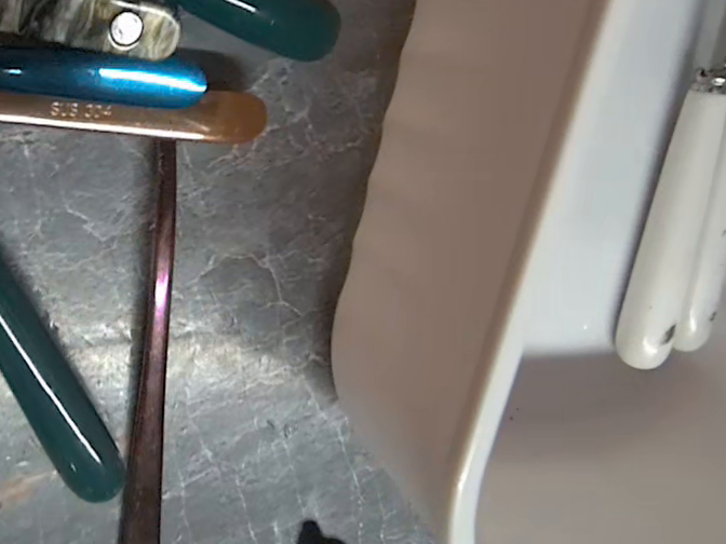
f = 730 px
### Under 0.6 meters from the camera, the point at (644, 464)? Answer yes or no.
yes

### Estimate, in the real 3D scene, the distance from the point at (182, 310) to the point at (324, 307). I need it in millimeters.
Around 42 millimeters.

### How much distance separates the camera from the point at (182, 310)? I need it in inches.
About 7.4 inches from the camera.

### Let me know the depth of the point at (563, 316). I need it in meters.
I'd estimate 0.262 meters.

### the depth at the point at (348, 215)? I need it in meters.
Roughly 0.206 meters from the viewpoint.

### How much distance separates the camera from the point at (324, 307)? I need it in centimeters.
It's about 21.2 centimeters away.

